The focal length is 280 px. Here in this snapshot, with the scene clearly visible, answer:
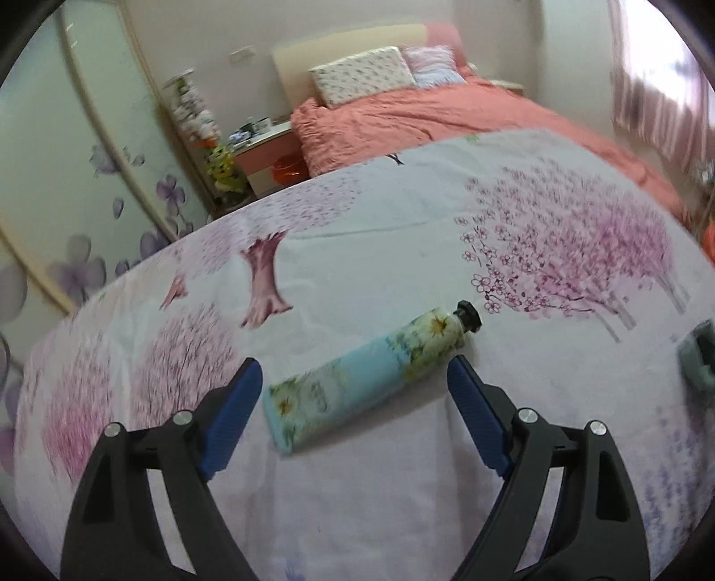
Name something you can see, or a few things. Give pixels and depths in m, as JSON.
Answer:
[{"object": "floral cream tube", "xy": [362, 376], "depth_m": 0.118}, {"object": "flowered sheet", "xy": [402, 233], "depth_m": 0.190}]

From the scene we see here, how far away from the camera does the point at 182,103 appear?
46.97 inches

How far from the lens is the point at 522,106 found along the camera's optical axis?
104.4 cm

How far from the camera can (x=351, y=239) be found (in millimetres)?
197

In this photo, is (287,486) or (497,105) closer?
(287,486)

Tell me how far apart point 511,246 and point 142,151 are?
5.648 ft

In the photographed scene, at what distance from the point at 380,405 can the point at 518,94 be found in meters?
2.631

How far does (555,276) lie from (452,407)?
0.345 feet

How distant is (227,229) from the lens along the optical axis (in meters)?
0.256

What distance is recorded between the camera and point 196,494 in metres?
0.041

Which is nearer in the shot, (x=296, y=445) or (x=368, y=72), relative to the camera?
(x=296, y=445)

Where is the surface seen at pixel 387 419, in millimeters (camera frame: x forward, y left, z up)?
(114, -14, -58)

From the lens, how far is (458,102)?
1.186 metres

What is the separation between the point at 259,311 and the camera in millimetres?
173

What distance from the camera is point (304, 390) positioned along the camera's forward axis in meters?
0.122

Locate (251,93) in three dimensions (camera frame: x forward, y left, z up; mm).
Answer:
(1453, 733, 1387)

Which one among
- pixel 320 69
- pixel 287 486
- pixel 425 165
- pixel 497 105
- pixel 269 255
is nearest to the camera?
pixel 287 486

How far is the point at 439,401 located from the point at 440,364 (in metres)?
0.018
